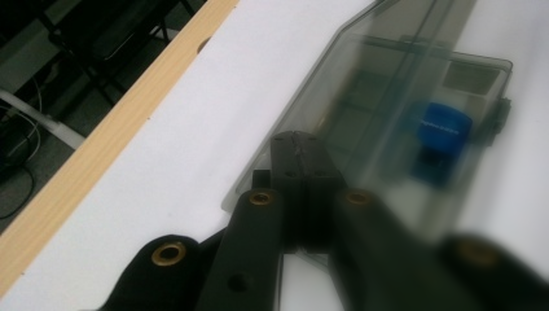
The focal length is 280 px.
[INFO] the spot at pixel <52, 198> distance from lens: 341 mm.
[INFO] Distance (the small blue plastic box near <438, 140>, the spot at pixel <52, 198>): 421 mm.
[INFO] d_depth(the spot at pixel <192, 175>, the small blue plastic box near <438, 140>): 71 mm.
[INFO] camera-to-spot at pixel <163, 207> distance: 270 mm.
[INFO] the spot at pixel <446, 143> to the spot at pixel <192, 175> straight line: 223 mm.
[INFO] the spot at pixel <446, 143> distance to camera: 206 mm.
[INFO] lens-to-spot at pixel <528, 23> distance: 266 mm.
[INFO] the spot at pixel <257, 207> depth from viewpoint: 72 mm.
